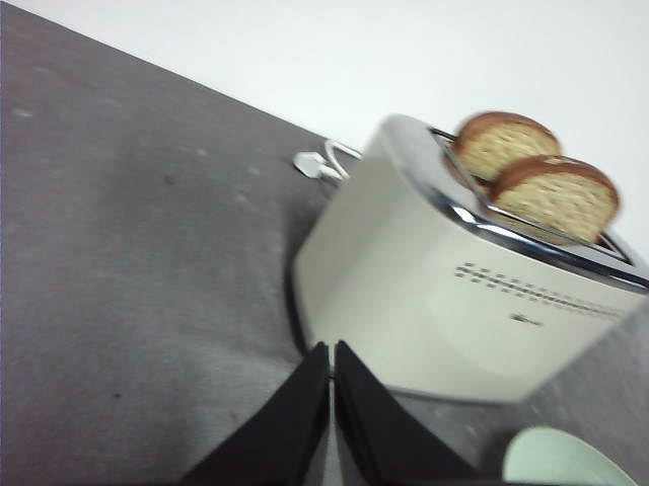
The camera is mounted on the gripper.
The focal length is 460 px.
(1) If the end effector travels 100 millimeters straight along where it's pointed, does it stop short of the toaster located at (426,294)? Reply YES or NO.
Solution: YES
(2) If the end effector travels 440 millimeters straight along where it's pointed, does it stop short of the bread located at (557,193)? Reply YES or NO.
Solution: NO
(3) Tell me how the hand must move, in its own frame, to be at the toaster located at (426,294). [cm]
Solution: 6.1 centimeters right, 6.8 centimeters down, 16.9 centimeters forward
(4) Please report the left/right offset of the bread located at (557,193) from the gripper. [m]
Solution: 0.151 meters right
